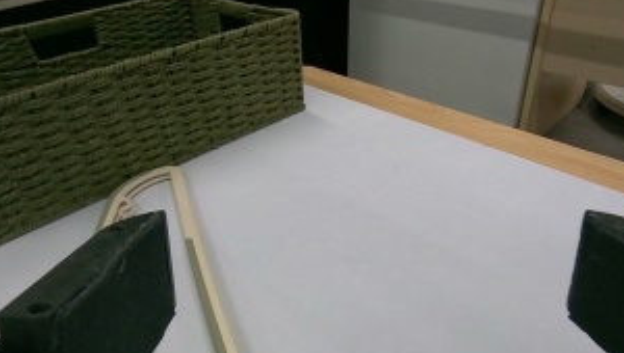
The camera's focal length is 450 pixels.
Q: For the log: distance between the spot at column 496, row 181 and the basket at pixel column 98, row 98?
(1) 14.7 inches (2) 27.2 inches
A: (1)
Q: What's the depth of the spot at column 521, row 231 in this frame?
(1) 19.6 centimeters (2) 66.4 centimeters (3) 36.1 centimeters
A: (3)
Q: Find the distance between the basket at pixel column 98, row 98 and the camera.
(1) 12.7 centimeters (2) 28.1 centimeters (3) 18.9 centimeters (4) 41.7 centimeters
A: (4)
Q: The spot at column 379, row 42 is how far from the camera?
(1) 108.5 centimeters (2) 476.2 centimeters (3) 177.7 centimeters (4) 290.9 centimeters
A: (3)
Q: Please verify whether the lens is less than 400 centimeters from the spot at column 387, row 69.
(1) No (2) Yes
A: (2)
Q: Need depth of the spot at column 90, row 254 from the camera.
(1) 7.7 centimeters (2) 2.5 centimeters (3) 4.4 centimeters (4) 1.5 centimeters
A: (1)
